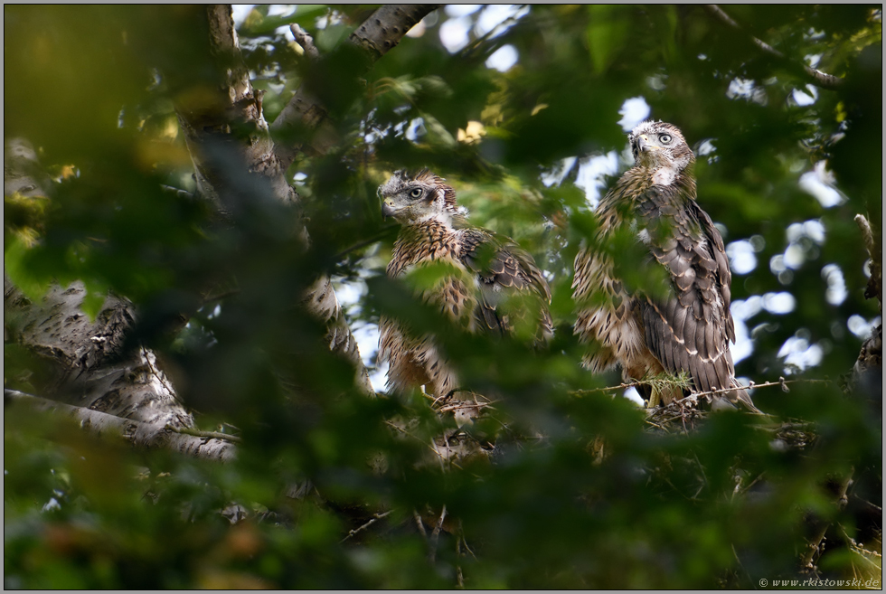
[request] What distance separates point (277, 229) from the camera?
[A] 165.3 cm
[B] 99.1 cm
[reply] B
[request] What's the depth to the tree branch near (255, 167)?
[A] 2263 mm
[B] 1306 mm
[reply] B
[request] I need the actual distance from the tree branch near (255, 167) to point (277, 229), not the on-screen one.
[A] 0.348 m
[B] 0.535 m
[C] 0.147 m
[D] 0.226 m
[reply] A
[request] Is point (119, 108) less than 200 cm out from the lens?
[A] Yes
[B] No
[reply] A
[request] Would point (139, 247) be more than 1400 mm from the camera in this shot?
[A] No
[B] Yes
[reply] A
